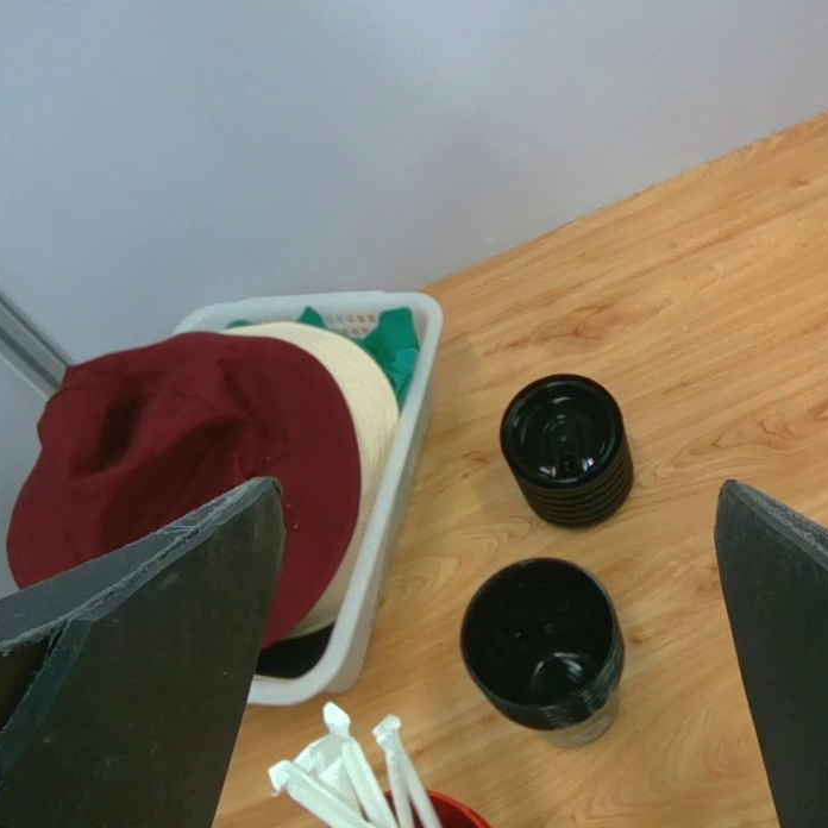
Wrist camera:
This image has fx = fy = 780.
- The maroon hat at (196, 413) closer than 660 millimetres to the fingertips?
A) Yes
B) No
- A
